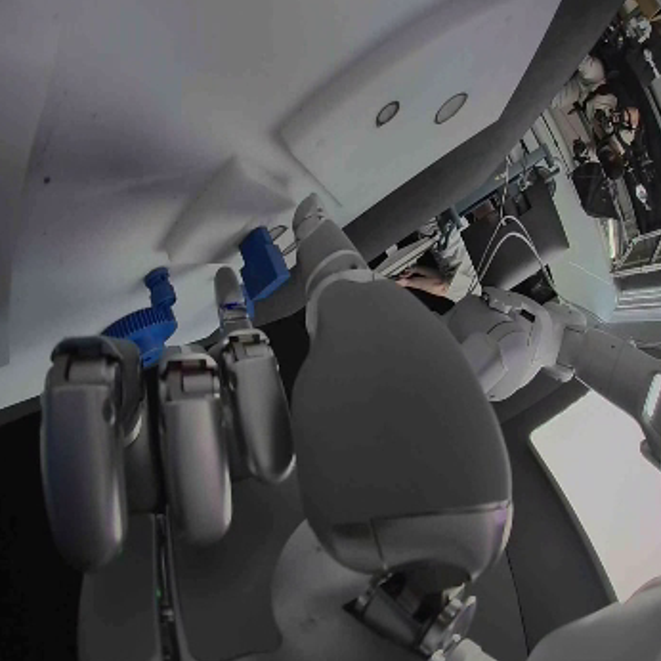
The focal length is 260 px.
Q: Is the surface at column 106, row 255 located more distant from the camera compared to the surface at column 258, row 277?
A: No.
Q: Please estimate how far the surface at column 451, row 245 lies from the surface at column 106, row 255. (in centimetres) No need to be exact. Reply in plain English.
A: The surface at column 451, row 245 and the surface at column 106, row 255 are 150 cm apart.
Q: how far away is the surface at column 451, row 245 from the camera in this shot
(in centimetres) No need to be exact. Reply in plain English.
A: Seen from the camera, the surface at column 451, row 245 lies at a depth of 132 cm.
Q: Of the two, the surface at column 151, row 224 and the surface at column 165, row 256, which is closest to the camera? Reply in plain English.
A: Between the surface at column 151, row 224 and the surface at column 165, row 256, the one that comes first in depth is the surface at column 151, row 224.
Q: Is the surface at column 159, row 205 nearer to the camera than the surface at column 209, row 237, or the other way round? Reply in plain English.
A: The surface at column 209, row 237 and the surface at column 159, row 205 differ in depth, and the closer of them is the surface at column 159, row 205.
